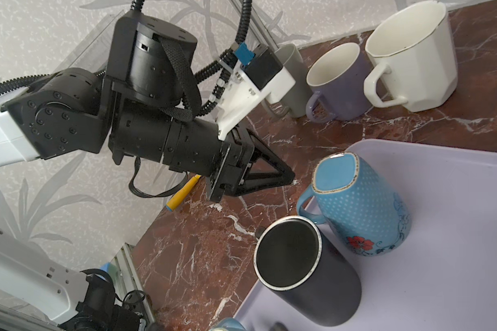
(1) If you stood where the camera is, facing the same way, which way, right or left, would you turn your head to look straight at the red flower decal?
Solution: right
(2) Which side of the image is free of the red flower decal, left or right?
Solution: left
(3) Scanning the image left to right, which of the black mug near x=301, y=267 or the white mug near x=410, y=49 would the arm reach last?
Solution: the white mug
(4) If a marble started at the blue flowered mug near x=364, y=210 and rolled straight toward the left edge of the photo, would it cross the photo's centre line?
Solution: yes
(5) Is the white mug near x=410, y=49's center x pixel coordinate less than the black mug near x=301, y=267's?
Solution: no
